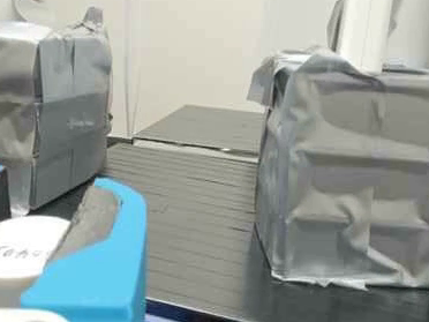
Operator: Under 2000 millimetres from the camera, point [232, 66]? Reply YES or NO.
Robot: YES
Operator: From the viewpoint of this shot, is point [72, 299] under 100 millimetres away? Reply YES or NO.
Robot: YES
Operator: Tell me: point [176, 99] or point [342, 111], which is nearer the camera? Tell me briefly.
Robot: point [342, 111]
